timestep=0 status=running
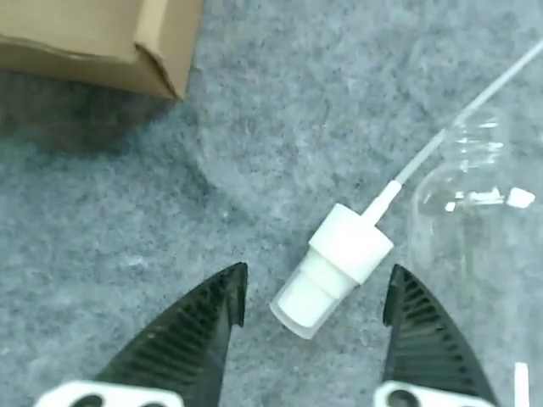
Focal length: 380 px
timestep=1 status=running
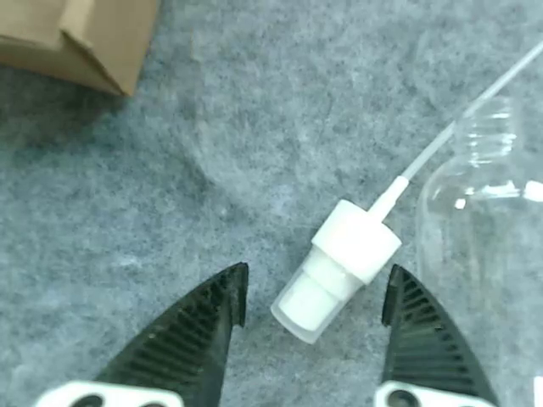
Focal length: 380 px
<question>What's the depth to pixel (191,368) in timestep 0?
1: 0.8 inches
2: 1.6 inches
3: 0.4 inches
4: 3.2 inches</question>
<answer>4: 3.2 inches</answer>
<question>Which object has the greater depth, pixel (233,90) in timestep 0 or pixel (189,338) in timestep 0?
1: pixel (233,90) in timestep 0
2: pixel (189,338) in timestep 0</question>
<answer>1: pixel (233,90) in timestep 0</answer>
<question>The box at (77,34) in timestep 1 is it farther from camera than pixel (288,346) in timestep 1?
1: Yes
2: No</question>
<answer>2: No</answer>
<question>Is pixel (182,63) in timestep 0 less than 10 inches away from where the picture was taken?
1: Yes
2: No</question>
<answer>1: Yes</answer>
